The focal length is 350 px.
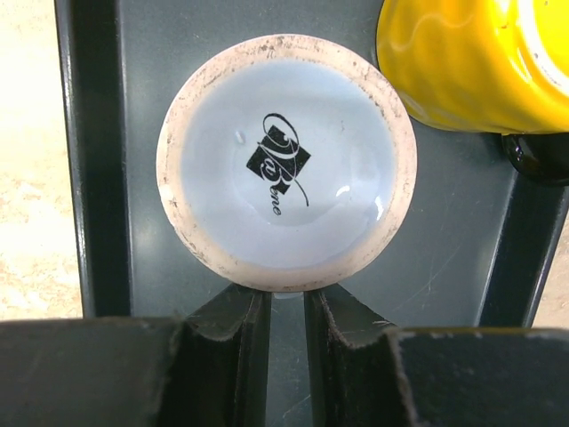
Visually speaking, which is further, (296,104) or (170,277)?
(170,277)

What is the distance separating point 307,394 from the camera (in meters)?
0.226

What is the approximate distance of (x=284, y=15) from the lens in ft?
0.537

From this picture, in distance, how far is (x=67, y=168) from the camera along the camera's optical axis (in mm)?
176

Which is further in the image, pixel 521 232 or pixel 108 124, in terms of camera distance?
pixel 521 232

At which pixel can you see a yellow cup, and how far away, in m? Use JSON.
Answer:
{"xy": [462, 62], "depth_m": 0.111}

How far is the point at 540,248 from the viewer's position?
18.4 cm

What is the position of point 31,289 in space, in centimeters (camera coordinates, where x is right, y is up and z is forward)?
(-14.5, -3.9, 19.3)

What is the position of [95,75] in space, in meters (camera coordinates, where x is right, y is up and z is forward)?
(-0.086, 0.063, 0.152)

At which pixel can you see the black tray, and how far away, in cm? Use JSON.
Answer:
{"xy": [93, 178], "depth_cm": 16.1}

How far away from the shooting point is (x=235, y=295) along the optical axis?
0.097m

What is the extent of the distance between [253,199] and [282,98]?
1.16 inches

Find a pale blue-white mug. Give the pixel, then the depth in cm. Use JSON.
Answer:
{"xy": [284, 160], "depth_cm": 10.1}

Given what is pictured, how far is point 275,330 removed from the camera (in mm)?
210

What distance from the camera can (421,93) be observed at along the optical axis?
14.7 cm

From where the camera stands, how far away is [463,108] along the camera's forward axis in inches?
5.10

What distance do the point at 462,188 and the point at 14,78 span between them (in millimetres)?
233

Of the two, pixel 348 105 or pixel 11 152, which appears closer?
pixel 348 105

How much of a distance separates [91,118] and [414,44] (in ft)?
0.459

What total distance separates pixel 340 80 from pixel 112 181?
12.9 centimetres
